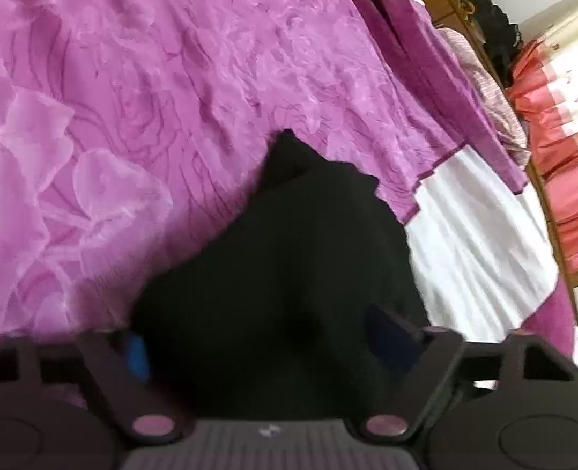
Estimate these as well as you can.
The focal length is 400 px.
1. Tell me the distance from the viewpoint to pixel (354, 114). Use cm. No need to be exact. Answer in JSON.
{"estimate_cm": 39}
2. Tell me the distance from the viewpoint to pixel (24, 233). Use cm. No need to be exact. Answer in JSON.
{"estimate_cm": 10}
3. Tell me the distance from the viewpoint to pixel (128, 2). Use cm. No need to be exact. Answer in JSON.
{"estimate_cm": 17}
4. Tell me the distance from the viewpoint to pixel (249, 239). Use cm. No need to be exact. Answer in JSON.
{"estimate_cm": 17}
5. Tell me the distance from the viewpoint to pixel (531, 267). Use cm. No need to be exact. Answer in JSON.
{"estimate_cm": 58}
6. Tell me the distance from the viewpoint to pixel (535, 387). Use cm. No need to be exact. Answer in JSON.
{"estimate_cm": 7}
